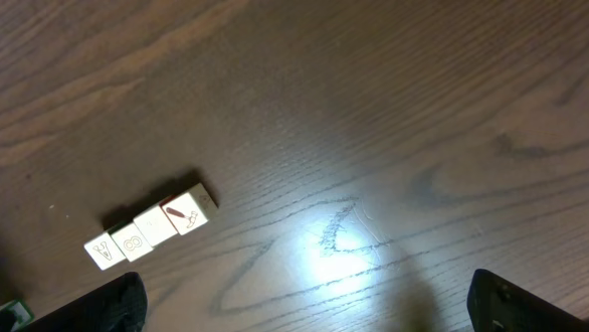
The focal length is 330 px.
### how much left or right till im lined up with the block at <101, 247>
Lining my fingers up with the block at <101, 247> takes a sideways move of 18.2 centimeters to the left.

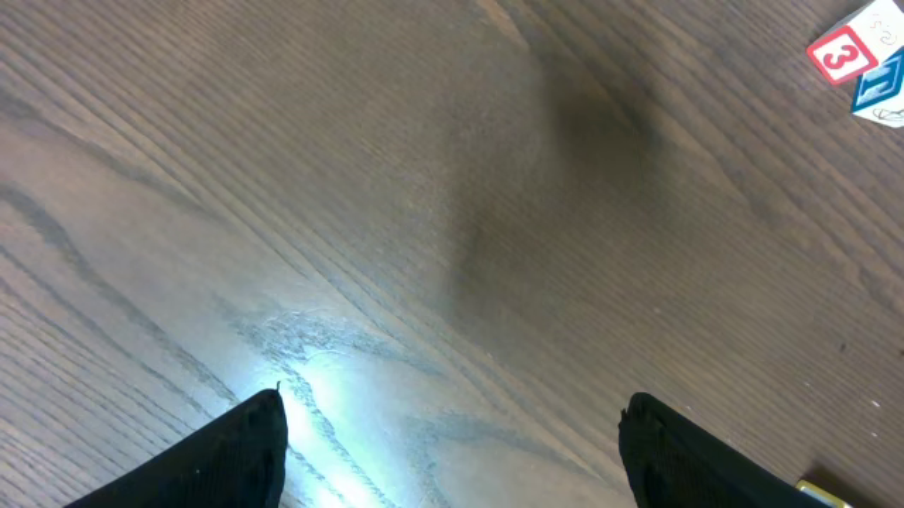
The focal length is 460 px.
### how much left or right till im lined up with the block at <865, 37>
Lining my fingers up with the block at <865, 37> takes a sideways move of 22.6 centimeters to the right.

